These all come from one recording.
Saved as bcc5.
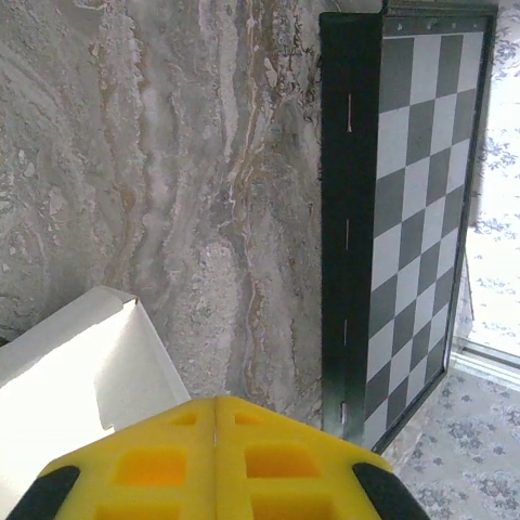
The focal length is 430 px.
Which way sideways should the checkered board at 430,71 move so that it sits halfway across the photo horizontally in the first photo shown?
Left
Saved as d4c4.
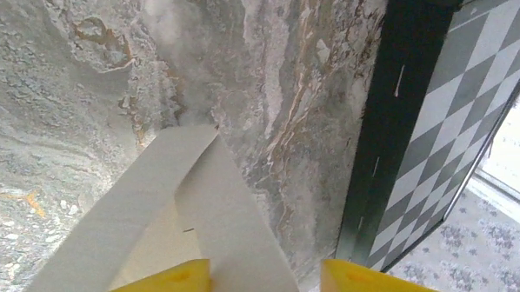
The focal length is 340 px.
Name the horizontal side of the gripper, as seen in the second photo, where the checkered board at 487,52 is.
Right
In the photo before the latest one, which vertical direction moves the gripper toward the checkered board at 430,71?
Up
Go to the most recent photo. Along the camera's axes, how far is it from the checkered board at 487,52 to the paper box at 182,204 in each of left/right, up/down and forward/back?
Left 177 mm, down 83 mm, back 106 mm
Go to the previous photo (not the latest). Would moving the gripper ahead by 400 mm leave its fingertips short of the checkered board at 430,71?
No
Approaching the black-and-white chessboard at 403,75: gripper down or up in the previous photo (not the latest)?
Up
